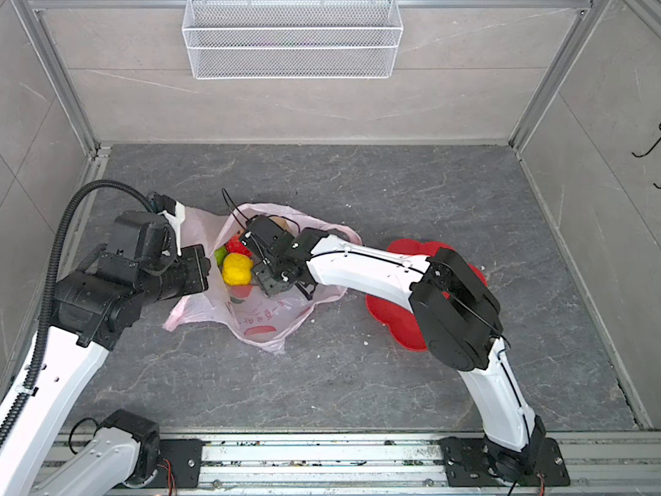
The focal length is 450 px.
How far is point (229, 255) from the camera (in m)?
0.954
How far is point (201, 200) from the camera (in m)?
1.112
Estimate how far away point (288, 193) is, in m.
1.124
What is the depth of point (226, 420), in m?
0.799
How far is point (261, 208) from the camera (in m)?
0.834
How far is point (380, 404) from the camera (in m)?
0.815
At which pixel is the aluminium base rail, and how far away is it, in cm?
(175, 469), 74.2 cm
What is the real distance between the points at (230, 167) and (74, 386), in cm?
78.0
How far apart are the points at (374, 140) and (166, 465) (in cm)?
91.4
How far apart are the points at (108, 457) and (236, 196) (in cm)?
63.9
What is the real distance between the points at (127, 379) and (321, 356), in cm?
36.9
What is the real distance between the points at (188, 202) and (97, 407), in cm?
47.7
